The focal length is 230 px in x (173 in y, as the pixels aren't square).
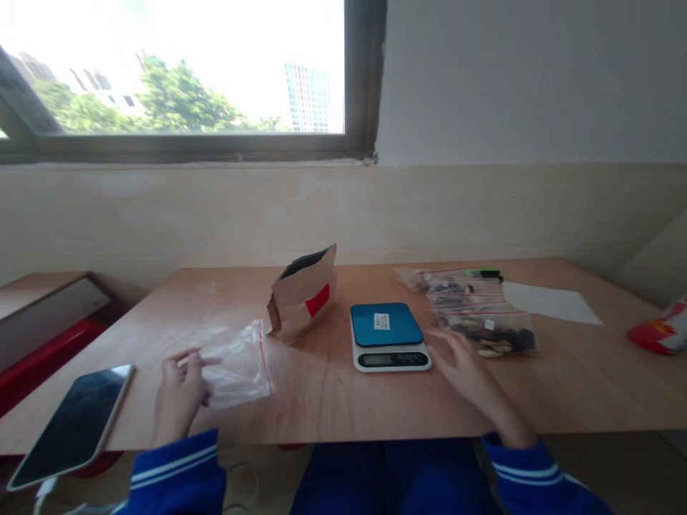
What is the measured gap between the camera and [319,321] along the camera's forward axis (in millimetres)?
506

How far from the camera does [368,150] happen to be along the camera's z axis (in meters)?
0.520

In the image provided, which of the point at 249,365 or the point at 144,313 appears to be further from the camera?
the point at 144,313

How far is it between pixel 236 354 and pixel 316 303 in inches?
6.30

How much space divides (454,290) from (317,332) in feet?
1.111

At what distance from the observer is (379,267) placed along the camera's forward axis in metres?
0.653

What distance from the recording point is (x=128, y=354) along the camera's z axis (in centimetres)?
42.7

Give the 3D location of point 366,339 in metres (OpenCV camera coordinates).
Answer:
(0.044, 0.203, 0.419)

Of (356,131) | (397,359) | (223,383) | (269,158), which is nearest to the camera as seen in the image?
(223,383)

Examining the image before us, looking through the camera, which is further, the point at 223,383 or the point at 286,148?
the point at 286,148

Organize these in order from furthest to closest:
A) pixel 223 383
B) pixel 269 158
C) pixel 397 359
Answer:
pixel 269 158 > pixel 397 359 > pixel 223 383

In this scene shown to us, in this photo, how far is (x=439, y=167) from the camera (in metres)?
0.551

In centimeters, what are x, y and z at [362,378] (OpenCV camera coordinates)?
(3.3, 26.7, 37.5)

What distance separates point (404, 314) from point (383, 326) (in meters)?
0.064

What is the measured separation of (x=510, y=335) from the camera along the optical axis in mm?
414

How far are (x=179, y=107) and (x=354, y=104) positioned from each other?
16.277 feet

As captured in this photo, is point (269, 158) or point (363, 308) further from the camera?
point (269, 158)

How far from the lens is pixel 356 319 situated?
1.538ft

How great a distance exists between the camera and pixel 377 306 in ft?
1.656

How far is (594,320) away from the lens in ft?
1.577

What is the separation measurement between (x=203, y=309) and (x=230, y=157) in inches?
18.49

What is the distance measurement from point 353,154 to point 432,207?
0.259 m

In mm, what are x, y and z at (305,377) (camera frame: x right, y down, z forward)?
(-63, 268, 381)
